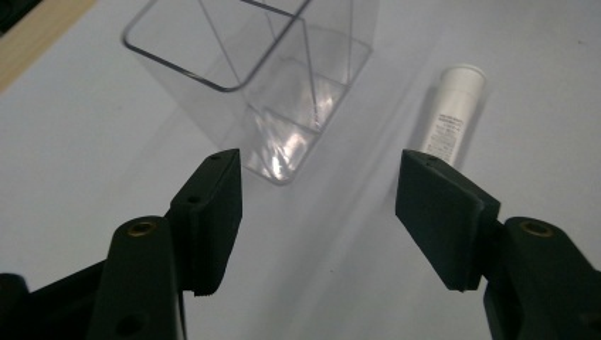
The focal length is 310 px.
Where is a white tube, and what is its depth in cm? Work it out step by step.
Position in the image: (462, 80)
Edge pixels: (432, 105), (470, 118)
Size in pixels = sqrt((470 - 432)^2 + (118 - 105)^2) = 40 px
Actual size: about 2.2 cm
Distance = focal length * actual size / size in pixels = 310 * 2.2 / 40 = 17.1 cm
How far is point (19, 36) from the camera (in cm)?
30.9
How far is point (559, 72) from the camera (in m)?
0.204
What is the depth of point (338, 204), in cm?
18.9
